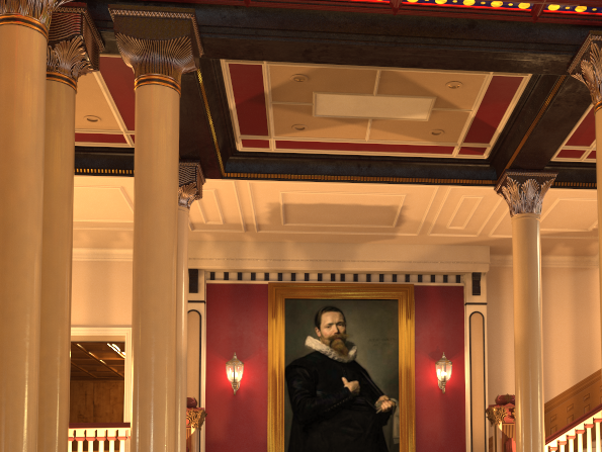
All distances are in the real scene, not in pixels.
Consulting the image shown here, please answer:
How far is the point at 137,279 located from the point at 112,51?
2.26 meters

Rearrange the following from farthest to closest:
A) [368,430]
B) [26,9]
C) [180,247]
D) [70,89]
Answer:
[368,430], [180,247], [70,89], [26,9]

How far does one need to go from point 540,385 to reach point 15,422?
6.32 metres

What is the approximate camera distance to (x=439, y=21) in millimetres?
8259

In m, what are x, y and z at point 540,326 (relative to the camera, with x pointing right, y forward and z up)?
(2.91, 10.52, -1.16)

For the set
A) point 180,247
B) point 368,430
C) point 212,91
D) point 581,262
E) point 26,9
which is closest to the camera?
point 26,9

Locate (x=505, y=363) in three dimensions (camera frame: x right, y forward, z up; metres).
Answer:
(3.66, 15.49, -2.39)

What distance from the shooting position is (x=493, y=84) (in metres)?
9.54

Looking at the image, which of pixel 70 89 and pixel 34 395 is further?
pixel 70 89

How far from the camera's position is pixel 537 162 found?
1067 cm

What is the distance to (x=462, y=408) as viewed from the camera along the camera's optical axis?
15011 mm

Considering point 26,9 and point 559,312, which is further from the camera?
point 559,312

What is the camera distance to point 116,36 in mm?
7870

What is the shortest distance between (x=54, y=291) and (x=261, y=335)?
827cm

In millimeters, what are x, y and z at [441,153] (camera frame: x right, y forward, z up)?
(1729, 11310, 902)

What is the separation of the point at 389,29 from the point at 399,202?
213 inches

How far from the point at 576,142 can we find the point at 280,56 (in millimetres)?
4216

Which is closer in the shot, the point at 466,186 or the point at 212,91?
the point at 212,91

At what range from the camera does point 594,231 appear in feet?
47.8

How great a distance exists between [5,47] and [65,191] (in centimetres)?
116

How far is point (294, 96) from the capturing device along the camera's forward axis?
9990mm

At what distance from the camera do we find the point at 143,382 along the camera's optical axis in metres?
7.10

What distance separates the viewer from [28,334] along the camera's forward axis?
6.45 metres
